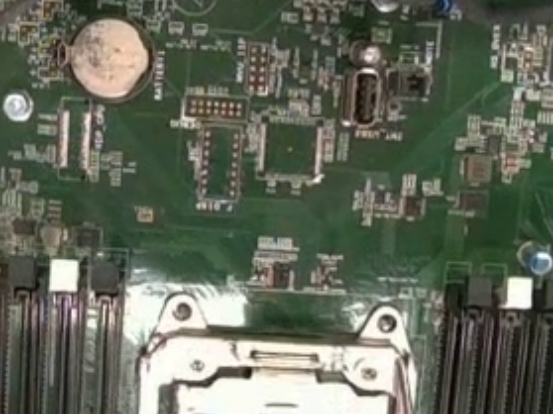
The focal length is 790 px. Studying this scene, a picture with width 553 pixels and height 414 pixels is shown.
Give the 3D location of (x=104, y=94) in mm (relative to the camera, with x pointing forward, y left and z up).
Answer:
(200, 44, 29)

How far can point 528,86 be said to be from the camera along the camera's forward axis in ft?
0.704

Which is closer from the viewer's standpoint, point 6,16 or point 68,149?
point 6,16

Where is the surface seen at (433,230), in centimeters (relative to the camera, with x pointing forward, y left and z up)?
(21.9, -4.3, -0.6)

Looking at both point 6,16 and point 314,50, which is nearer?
point 6,16

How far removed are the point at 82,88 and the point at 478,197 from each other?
111mm

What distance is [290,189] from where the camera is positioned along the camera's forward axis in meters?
0.215

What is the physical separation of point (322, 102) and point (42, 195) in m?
0.079

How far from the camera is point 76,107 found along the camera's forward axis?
20.7 cm

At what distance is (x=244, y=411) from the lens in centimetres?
21.6

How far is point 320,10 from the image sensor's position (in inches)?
8.16

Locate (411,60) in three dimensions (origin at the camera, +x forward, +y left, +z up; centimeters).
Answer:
(21.1, -3.6, 4.0)

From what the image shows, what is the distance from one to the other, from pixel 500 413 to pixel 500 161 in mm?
71

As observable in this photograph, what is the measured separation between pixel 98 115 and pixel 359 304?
0.088 m

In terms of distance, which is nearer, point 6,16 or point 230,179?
point 6,16

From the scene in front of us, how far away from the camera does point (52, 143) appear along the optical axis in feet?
0.682

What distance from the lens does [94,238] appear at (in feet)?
0.698

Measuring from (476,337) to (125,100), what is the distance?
0.382 ft

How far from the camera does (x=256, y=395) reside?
21.6 cm

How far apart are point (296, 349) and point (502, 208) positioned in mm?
69

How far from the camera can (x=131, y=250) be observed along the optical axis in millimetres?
214
